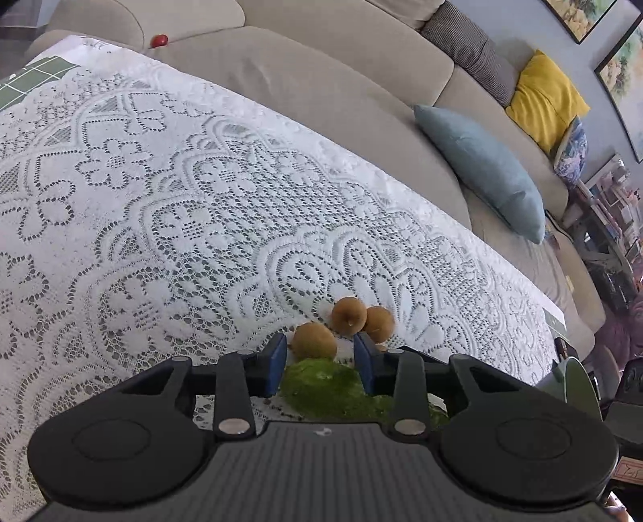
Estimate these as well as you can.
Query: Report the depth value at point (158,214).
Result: 183 millimetres
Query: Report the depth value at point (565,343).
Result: 461 millimetres
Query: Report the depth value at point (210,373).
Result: 91 millimetres
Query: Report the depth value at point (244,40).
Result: 507 millimetres
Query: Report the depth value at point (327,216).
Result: 279 millimetres
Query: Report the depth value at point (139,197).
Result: 181 millimetres
